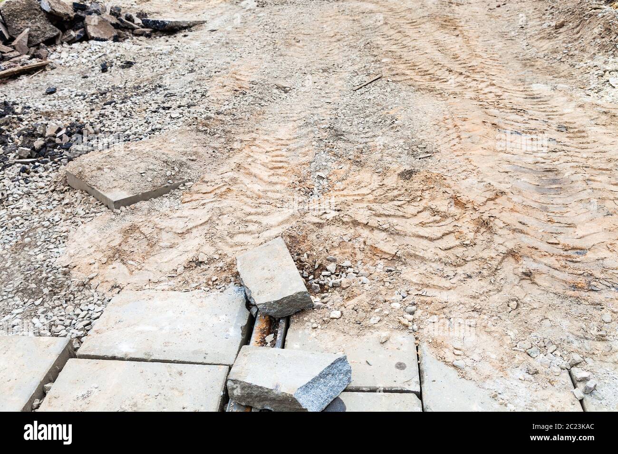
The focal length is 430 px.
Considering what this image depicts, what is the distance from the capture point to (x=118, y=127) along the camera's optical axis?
5.80 meters

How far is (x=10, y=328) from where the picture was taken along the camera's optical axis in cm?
345

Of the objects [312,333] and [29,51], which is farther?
[29,51]

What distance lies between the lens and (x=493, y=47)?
7078mm

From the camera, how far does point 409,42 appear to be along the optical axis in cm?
739

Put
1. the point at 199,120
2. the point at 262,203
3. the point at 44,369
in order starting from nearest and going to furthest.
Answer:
the point at 44,369, the point at 262,203, the point at 199,120

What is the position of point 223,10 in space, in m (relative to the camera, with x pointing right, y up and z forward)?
(-2.10, 5.34, 10.61)

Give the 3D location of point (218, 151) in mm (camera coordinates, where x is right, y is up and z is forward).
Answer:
(-1115, 938, 5328)

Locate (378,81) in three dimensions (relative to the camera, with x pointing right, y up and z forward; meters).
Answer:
(1.06, 2.21, 6.54)

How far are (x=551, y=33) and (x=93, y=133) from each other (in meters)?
7.29

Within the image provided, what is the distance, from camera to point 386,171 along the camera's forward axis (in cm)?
459

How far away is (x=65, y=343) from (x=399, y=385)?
236cm

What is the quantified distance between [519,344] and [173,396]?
2.31 m

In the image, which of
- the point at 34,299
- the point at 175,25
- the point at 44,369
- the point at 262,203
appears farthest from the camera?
the point at 175,25

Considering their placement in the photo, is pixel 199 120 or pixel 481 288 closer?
pixel 481 288

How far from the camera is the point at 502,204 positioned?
13.0 ft

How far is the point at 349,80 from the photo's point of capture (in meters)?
6.79

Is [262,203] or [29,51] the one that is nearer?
[262,203]

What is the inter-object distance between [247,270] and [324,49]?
589cm

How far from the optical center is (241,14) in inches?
399

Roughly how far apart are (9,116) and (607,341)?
7.26 meters

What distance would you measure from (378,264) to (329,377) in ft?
4.19

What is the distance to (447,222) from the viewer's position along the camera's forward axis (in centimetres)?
388
